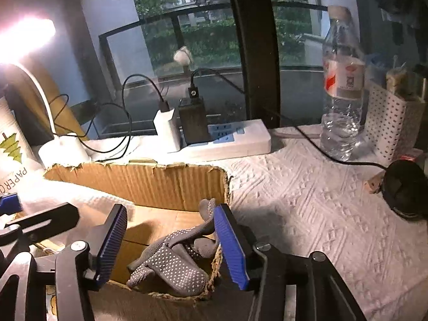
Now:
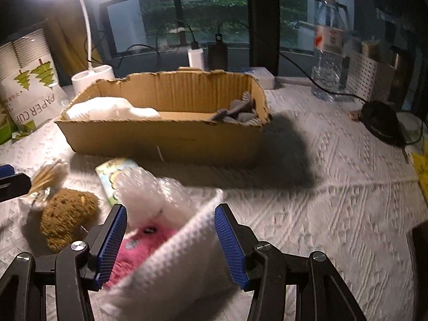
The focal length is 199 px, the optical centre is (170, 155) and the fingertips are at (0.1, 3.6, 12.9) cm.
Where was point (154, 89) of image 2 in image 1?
[108, 180]
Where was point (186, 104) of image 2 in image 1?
[146, 199]
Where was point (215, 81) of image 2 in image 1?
[175, 176]
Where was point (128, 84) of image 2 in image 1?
[82, 172]
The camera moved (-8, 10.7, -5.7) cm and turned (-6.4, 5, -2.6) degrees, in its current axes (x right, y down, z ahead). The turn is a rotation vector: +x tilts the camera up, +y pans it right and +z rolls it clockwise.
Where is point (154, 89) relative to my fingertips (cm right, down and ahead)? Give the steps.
Same point in image 1: (108, 180)
Lens distortion: small
With the camera's turn undone = (108, 180) rotated by (6.4, -5, 2.6) degrees = (88, 155)
Shift in x = 88 - 154 = -66 px
Pixels from centre = 88 - 170 = -82 px
Depth = (focal length · move right - pixels from centre · move ahead) / shift = (199 · (-8) - (-82) · (-5.7)) / (-66) = (-1592 - 467.4) / (-66) = -2059.4 / (-66) = 31.2 cm
Right of the camera ≈ -2.6 cm
Down from the camera ≈ -10.8 cm
From the fingertips = (right, down, depth) - fingertips = (-2.6, -10.8, 31.2) - (0.1, 3.6, 12.9) = (-2.7, -14.4, 18.3) cm
Would the fingertips close on that exact spot? no
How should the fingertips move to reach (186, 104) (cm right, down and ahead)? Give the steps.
Same point in image 1: (146, 199)
Lens distortion: small
With the camera's turn undone = (146, 199) rotated by (6.4, -5, 2.6) degrees = (127, 175)
Shift in y = 175 - 104 = 71 px
Pixels from centre = 175 - 155 = 20 px
Depth = (focal length · move down - pixels from centre · move ahead) / shift = (199 · 10.7 - 20 · (-5.7)) / 71 = (2129.3 - (-114)) / 71 = 2243.3 / 71 = 31.6 cm
Right of the camera ≈ 2.5 cm
Down from the camera ≈ -8.3 cm
From the fingertips = (right, down, depth) - fingertips = (2.5, -8.3, 31.6) - (0.1, 3.6, 12.9) = (2.4, -11.9, 18.7) cm
Would the fingertips close on that exact spot? no
